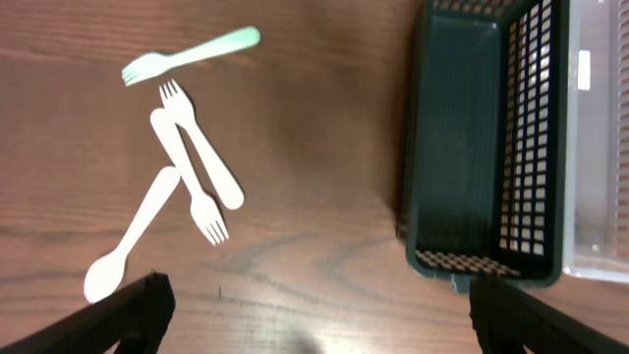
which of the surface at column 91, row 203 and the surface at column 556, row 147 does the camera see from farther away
Of the pair the surface at column 91, row 203 and the surface at column 556, row 147, the one farther out is the surface at column 91, row 203.
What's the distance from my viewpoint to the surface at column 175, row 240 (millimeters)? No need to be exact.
The scene depth at the surface at column 175, row 240 is 339 mm.
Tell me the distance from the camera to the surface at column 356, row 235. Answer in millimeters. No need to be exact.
The surface at column 356, row 235 lies at roughly 343 mm from the camera.
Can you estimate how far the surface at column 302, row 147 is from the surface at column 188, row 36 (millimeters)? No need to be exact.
The actual distance between the surface at column 188, row 36 and the surface at column 302, row 147 is close to 182 mm.
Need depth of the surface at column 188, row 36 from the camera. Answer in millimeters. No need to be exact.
Measured from the camera, the surface at column 188, row 36 is 361 mm away.
